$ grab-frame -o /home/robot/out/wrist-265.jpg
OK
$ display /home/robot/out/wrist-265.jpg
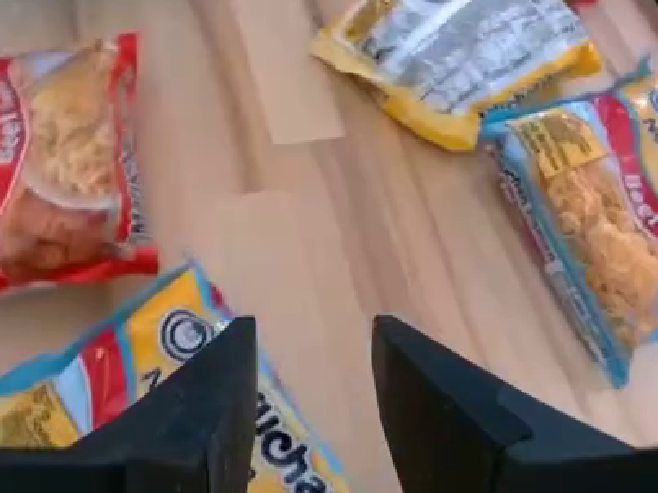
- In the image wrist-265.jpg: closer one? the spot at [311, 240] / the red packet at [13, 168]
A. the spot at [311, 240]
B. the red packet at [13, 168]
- B. the red packet at [13, 168]
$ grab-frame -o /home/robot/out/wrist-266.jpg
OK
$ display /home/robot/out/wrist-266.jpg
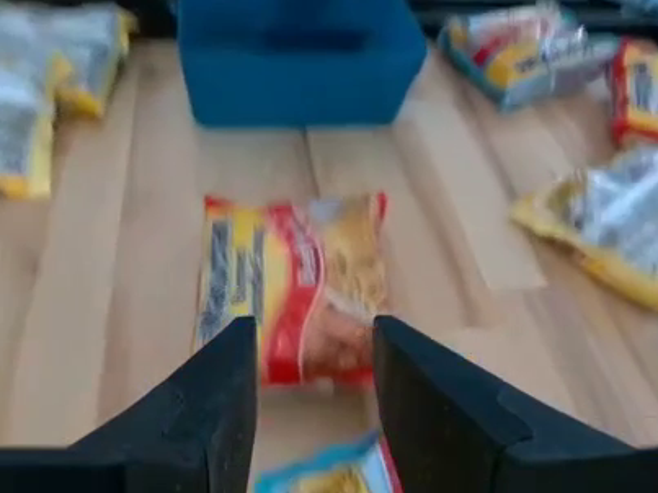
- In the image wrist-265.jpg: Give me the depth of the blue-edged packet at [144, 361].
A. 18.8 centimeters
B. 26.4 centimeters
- A. 18.8 centimeters
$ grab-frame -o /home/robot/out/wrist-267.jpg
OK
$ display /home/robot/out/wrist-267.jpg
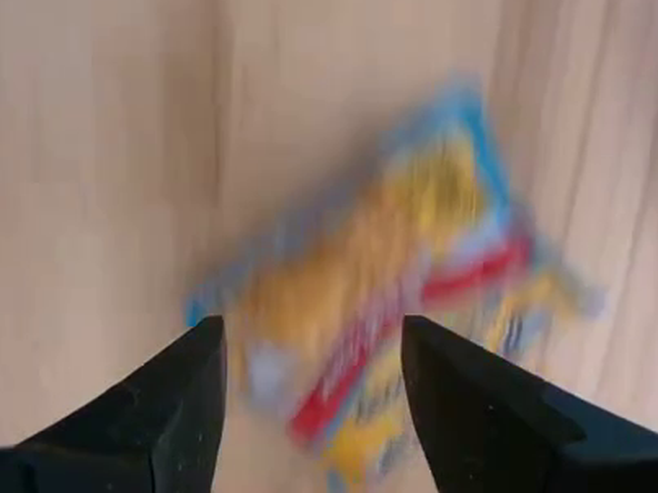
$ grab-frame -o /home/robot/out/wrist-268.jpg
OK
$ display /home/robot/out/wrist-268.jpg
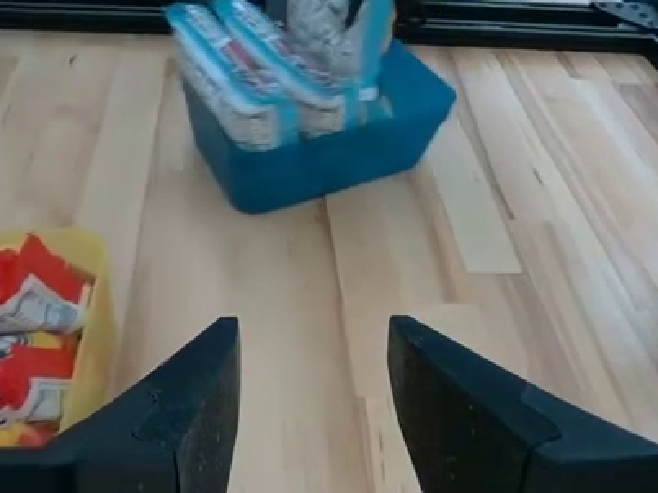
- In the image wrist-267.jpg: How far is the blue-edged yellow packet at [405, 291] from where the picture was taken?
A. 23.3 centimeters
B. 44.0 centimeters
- A. 23.3 centimeters
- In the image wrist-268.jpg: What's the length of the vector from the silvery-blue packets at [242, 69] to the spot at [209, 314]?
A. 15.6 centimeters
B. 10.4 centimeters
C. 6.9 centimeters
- A. 15.6 centimeters
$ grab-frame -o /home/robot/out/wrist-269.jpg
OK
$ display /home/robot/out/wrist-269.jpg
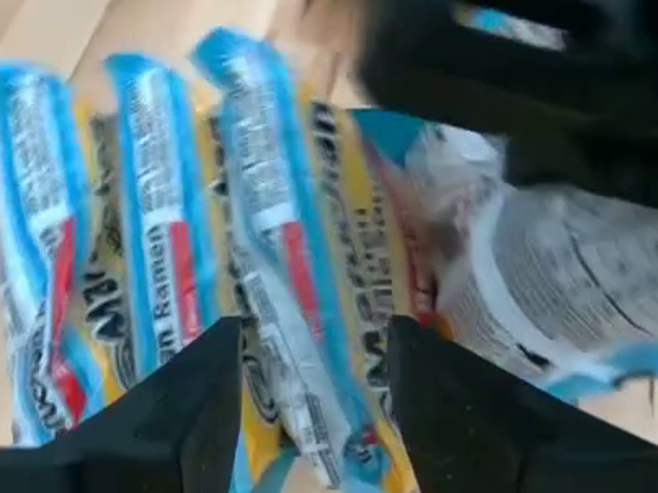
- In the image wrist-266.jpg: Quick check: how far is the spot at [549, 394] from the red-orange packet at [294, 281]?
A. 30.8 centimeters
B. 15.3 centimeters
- B. 15.3 centimeters
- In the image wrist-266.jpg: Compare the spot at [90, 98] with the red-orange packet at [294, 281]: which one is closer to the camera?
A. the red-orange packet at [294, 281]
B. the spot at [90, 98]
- A. the red-orange packet at [294, 281]
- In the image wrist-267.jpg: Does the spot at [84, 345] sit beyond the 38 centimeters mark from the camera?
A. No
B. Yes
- A. No
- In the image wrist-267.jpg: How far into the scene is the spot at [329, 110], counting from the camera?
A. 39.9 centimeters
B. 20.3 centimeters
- B. 20.3 centimeters
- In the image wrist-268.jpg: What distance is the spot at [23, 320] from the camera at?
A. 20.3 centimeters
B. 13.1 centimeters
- A. 20.3 centimeters
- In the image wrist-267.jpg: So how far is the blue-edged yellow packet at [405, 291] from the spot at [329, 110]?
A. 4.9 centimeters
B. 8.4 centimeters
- B. 8.4 centimeters
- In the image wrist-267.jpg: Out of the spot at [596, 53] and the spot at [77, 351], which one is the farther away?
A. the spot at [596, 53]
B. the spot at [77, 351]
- A. the spot at [596, 53]
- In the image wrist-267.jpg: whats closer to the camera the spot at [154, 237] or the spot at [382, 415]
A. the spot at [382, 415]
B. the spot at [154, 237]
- B. the spot at [154, 237]
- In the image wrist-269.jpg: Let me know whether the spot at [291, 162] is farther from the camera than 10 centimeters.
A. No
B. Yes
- B. Yes
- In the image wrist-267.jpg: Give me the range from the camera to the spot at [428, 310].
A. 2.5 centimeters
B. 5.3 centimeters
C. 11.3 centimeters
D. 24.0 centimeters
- D. 24.0 centimeters
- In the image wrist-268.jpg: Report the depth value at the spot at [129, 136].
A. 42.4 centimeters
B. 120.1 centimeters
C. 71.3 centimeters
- A. 42.4 centimeters
